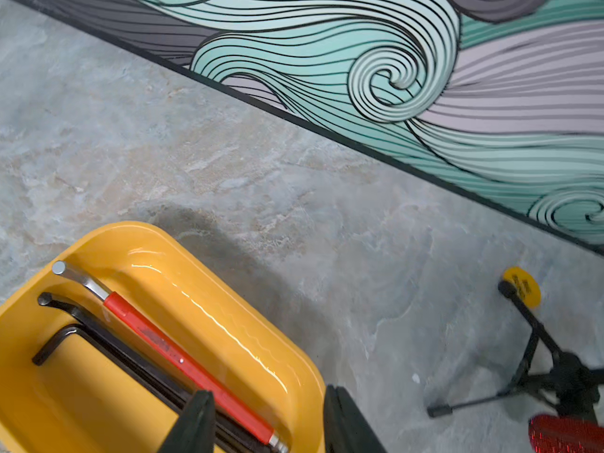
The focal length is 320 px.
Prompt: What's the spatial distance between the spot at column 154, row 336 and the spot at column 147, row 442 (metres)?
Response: ~0.08 metres

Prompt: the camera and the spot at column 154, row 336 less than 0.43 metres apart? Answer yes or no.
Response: Yes

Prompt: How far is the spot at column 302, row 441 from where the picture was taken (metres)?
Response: ~0.28 metres

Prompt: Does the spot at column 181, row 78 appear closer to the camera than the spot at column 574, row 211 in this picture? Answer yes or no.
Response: Yes

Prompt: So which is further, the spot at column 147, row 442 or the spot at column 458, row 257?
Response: The spot at column 458, row 257

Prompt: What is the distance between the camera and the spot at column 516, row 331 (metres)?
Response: ~0.42 metres

